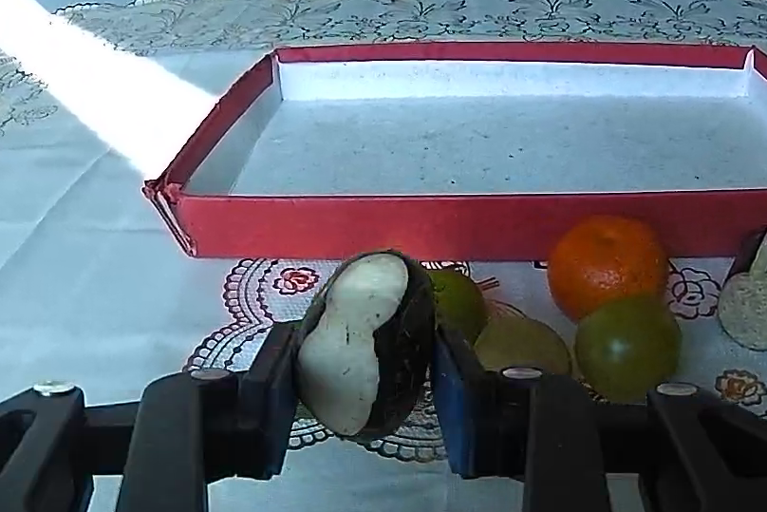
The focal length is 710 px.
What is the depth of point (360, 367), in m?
0.130
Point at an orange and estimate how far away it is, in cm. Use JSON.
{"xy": [607, 259], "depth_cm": 23.0}
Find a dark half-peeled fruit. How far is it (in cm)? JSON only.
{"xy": [369, 328], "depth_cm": 13.3}
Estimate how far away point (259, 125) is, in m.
0.401
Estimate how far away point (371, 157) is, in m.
0.371
